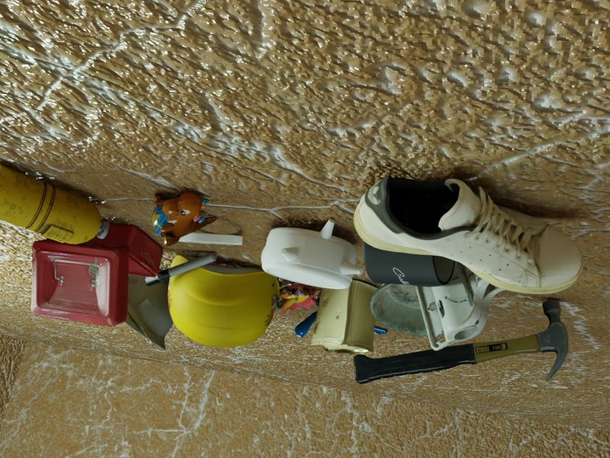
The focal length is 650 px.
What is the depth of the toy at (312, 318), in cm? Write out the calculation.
Edge pixels: (294, 333), (388, 330)
Real size ≈ 18.8 cm
Size in the image = √((388 − 294)² + (333 − 330)²) = 94 px
Distance from the camera = focal length × real size / size in the image = 650 × 18.8 / 94 = 130.0 cm
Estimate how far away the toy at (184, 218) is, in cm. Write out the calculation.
Edge pixels: (155, 229), (208, 200)
Real size ≈ 8.1 cm
Size in the image = √((208 − 155)² + (229 − 200)²) = 60 px
Distance from the camera = focal length × real size / size in the image = 650 × 8.1 / 60 = 87.8 cm
